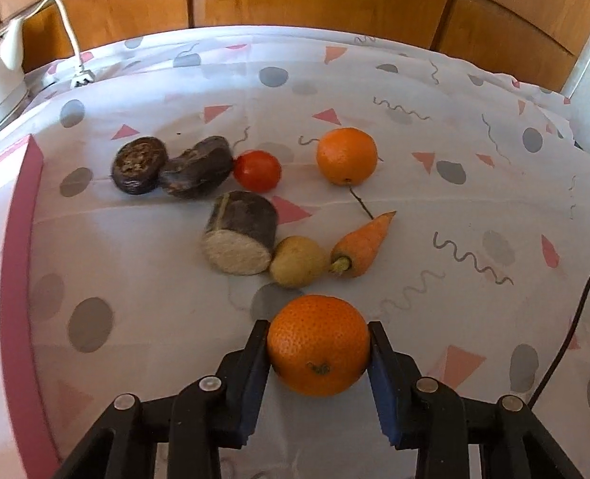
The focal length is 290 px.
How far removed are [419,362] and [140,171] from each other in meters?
0.195

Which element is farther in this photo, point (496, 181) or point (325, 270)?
point (496, 181)

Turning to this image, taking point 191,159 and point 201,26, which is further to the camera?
point 201,26

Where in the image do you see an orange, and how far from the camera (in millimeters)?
(318,346), 91 millimeters

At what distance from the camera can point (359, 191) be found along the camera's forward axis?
196mm

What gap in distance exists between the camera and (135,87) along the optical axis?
241 millimetres

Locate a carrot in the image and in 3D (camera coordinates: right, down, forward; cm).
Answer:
(361, 244), at (3.5, 0.2, 14.9)

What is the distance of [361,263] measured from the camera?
5.66 inches

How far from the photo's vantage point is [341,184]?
0.634ft

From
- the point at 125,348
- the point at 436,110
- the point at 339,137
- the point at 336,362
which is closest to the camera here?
the point at 336,362

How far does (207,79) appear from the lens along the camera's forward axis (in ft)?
0.864

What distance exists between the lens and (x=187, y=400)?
0.216 ft

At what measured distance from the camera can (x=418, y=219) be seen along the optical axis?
0.615 ft

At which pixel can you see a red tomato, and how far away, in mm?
(257, 170), 172 mm

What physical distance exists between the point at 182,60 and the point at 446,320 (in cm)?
33.6

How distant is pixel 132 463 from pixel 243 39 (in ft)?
1.387

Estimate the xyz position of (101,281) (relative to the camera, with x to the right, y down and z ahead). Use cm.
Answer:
(-11.0, 2.2, 13.8)

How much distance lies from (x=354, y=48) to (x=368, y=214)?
22.9cm

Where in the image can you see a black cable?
(575, 322)

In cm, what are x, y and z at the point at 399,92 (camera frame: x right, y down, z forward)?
(11.7, -17.2, 29.1)

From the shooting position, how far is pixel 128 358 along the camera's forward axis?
116 mm

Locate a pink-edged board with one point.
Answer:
[17, 300]

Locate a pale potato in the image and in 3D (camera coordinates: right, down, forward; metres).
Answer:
[298, 262], at (0.002, 0.011, 0.138)
